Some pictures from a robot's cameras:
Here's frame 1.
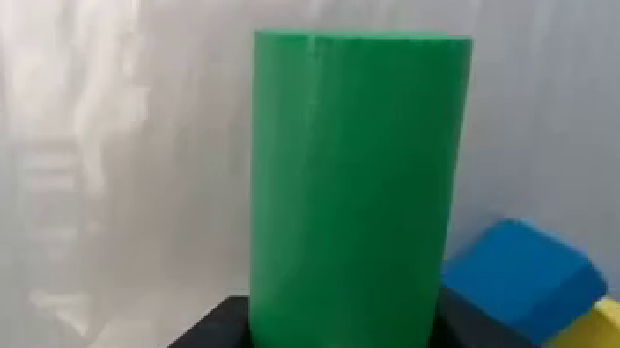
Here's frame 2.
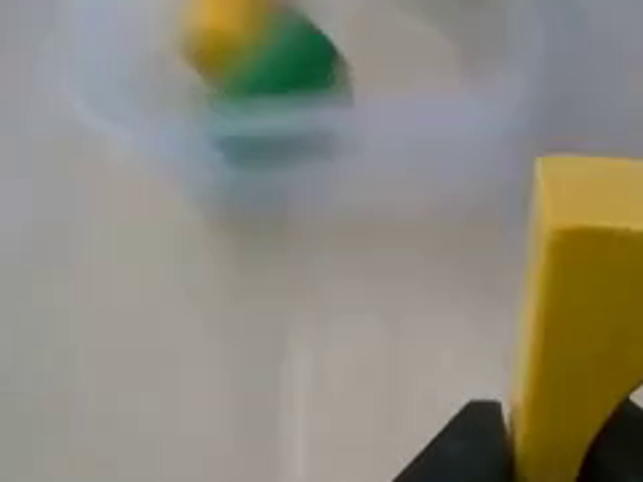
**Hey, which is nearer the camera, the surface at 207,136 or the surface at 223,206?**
The surface at 207,136.

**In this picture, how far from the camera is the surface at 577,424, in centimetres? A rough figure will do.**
8 centimetres.

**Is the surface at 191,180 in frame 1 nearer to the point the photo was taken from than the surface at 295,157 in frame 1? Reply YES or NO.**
NO.

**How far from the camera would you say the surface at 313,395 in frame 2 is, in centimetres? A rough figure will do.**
29 centimetres.

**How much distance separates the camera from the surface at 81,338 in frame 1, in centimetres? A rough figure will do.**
12 centimetres.

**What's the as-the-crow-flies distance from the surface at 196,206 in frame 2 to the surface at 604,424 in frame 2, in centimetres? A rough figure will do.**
26 centimetres.

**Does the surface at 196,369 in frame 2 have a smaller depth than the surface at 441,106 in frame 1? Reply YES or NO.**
NO.

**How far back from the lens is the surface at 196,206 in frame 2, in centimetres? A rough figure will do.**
33 centimetres.

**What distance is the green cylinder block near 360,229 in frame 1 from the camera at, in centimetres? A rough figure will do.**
7 centimetres.

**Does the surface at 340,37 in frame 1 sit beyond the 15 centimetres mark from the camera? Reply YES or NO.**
NO.

